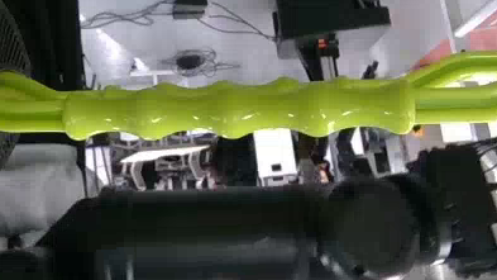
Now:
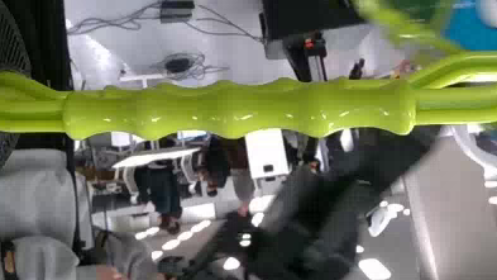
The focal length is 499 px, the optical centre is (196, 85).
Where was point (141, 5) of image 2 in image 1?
[154, 1]
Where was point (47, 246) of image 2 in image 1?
hidden
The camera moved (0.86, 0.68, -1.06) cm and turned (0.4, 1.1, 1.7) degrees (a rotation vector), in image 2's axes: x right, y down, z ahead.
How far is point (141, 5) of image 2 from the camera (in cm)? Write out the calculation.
Same point in image 1: (154, 1)
Lens distortion: small
With the camera's turn undone = (154, 1) rotated by (-0.4, -1.1, -1.7) degrees = (142, 6)
Disparity in x = 142 - 141 = 1 px, too small to triangulate
Estimated depth ≈ 287.6 cm
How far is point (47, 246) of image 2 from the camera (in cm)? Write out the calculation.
Same point in image 1: hidden, so can't triangulate
Estimated depth ≈ 117.6 cm
